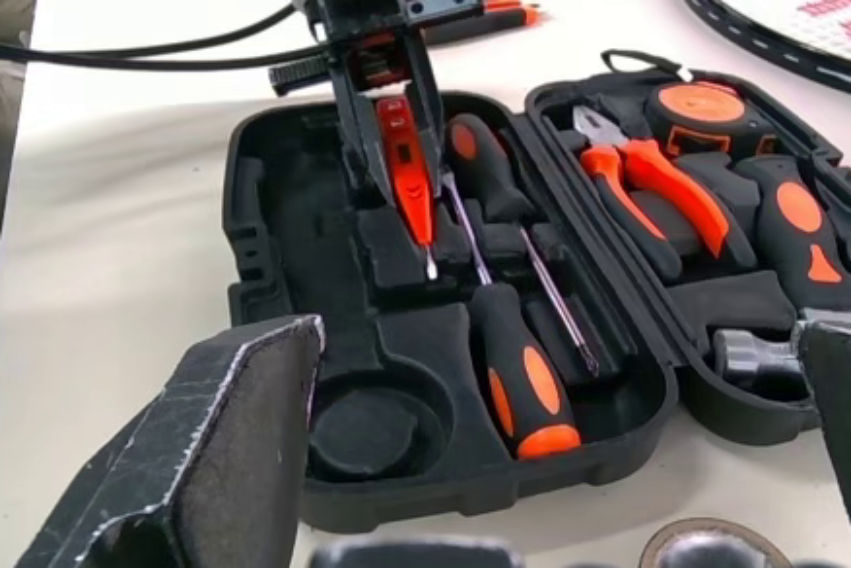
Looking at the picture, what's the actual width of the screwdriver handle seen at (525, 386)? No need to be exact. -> About 2 centimetres
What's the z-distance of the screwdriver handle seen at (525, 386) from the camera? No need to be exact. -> About 26 centimetres
